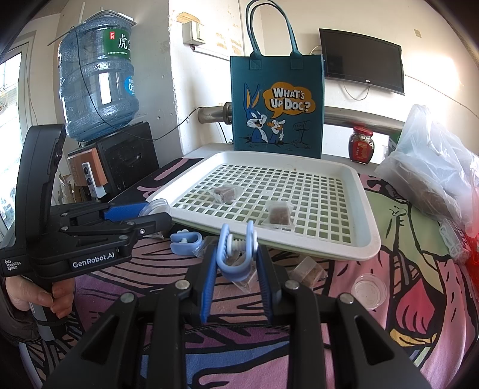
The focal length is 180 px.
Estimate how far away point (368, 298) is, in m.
0.13
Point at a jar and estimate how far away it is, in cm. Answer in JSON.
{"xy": [361, 143], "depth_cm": 40.8}
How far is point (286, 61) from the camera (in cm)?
36.4
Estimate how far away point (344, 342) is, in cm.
4.4
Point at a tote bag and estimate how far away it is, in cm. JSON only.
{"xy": [277, 93], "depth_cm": 42.1}
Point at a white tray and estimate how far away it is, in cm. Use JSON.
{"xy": [333, 219], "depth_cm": 22.7}
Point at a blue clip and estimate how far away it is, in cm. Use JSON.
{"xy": [185, 242], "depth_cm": 20.1}
